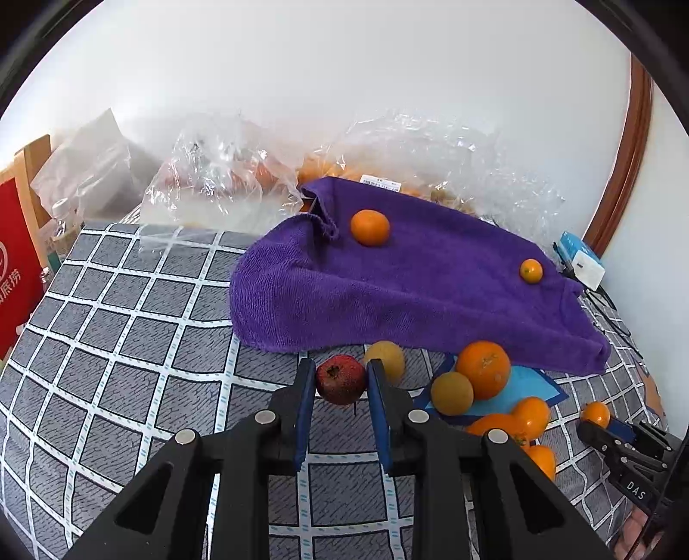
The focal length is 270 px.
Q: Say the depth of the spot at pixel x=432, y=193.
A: 0.371 m.
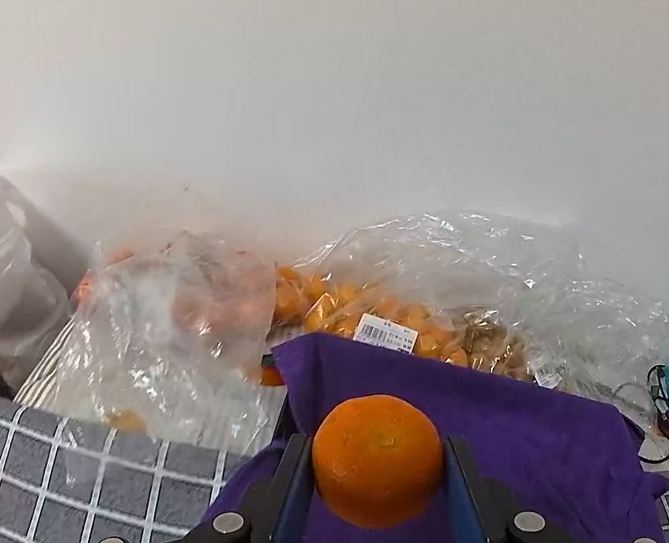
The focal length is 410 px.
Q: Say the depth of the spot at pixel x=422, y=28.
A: 0.348 m.
